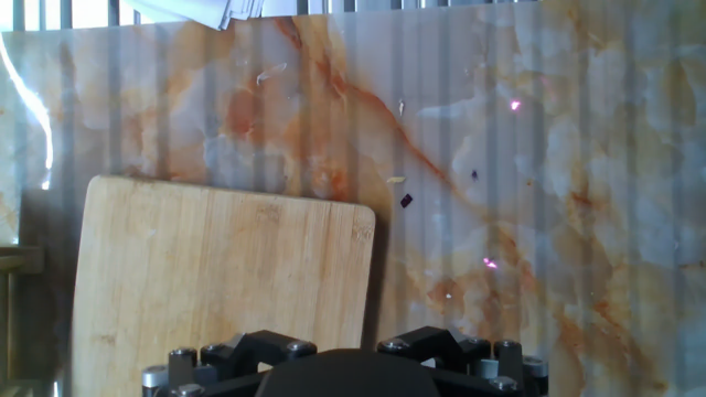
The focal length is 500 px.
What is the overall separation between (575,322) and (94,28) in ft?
1.571

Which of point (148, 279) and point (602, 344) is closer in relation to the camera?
point (148, 279)

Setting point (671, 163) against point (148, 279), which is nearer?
point (148, 279)

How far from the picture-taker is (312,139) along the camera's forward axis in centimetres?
42.5

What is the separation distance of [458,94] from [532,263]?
0.158 metres

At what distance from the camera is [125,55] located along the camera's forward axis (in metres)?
0.421

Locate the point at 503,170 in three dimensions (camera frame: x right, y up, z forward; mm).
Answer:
(127, 20, 429)

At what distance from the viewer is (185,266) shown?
0.404 metres

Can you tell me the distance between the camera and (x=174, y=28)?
0.422 m

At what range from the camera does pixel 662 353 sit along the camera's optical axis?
0.432 m

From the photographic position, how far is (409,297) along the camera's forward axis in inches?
16.78

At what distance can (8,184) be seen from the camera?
41.9 centimetres

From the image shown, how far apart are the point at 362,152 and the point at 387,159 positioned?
0.022 meters

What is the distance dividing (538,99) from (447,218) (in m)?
0.129

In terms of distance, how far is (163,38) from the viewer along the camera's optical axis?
422mm

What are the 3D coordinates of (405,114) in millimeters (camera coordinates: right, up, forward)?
(42, 68, 426)

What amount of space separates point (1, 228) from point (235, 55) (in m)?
0.244

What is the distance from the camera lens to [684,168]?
1.417ft

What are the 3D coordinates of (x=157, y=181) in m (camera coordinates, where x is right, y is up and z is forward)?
(-0.162, 0.010, 0.406)

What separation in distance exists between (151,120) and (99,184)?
67 millimetres
